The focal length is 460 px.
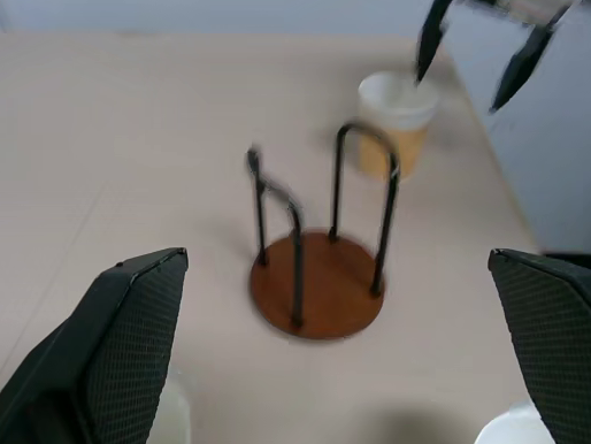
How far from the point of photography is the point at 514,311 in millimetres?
94

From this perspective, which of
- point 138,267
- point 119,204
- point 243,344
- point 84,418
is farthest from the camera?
point 119,204

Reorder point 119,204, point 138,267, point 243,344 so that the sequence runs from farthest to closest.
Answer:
point 119,204, point 243,344, point 138,267

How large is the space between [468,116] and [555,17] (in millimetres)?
201

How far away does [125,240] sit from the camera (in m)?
0.361

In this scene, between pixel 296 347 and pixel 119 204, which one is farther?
pixel 119 204

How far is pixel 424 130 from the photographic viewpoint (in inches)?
15.43

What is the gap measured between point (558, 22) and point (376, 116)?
14.2 cm

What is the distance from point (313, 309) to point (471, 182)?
214 millimetres

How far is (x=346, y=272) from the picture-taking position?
33.6 centimetres

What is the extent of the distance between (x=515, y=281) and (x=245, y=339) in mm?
230

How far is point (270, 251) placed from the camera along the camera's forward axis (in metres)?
0.348

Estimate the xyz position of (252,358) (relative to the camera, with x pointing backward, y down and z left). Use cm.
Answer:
(-29.0, 8.8, 2.8)

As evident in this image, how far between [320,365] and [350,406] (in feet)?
0.105

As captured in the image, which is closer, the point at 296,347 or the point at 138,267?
the point at 138,267

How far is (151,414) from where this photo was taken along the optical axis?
0.079 metres

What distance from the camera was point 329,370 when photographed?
0.287m

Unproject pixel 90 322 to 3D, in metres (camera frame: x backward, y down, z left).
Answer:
(-0.064, 0.015, 0.030)

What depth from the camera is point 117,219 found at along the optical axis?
379mm

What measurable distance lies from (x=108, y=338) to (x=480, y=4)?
0.391 meters

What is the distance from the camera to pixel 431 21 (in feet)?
1.215

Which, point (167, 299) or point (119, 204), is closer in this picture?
point (167, 299)

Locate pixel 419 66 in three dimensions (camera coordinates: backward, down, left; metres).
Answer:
(-0.391, -0.134, -0.106)
